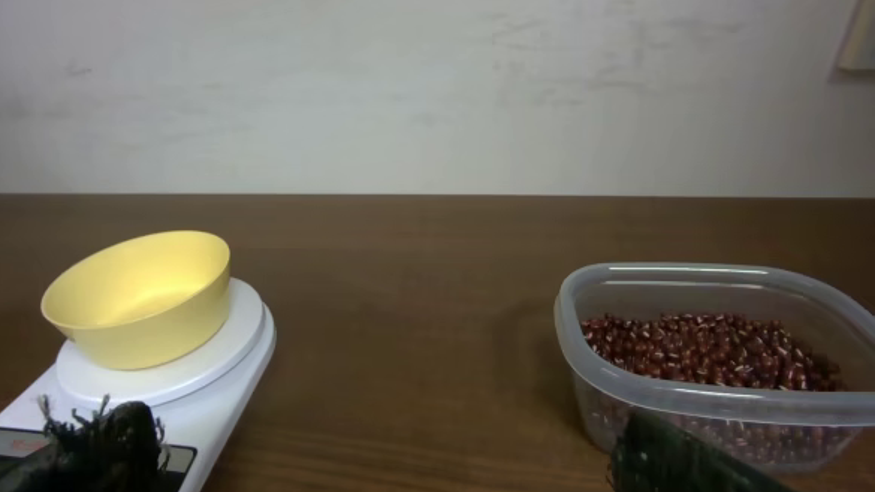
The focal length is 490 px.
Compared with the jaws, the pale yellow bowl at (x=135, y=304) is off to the left.
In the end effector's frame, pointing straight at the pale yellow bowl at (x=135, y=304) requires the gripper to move down.
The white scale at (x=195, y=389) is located 0.249 m from the end effector's fingertips.
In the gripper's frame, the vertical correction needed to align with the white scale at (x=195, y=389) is 0.133 m down.
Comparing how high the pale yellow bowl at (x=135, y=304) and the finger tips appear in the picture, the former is higher.
